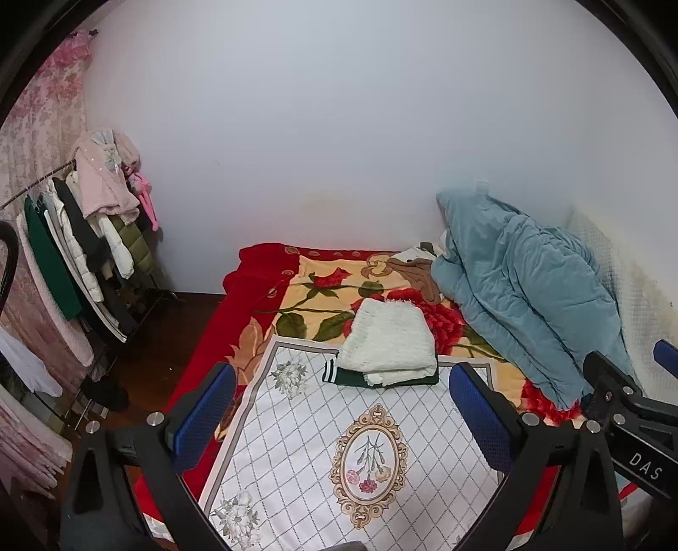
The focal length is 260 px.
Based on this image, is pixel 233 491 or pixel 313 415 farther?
pixel 313 415

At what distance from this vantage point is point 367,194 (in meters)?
1.232

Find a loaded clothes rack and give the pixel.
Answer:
[80, 246]

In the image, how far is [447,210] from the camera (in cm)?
110.3

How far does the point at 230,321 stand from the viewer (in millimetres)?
997

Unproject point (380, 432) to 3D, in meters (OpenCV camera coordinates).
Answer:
(0.111, 0.423, 0.656)

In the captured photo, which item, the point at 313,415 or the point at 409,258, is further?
the point at 409,258

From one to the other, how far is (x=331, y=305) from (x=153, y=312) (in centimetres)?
150.3

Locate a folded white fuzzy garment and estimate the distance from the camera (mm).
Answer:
(387, 339), 767 mm

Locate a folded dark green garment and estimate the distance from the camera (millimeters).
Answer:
(349, 377), 775 millimeters

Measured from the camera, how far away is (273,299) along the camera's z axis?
44.39 inches

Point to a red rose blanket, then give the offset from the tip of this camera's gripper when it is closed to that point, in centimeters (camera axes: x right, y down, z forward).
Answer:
(263, 288), offset (-36.8, -2.8, 103.9)

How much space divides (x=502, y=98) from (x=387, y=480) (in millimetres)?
1600

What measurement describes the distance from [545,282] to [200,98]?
5.795 feet

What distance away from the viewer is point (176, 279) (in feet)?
5.517

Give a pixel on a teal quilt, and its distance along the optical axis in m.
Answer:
[521, 288], 0.826 m

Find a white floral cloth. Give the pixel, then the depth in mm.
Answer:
(339,432), 660 mm

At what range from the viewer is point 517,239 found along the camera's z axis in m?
0.865

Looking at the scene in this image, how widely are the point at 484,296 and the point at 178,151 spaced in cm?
171.7

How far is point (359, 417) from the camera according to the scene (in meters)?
0.700

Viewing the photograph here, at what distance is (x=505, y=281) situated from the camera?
2.947 ft

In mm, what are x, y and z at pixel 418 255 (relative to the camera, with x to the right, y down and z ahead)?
(390, -158, 1279)

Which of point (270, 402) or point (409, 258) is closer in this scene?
point (270, 402)
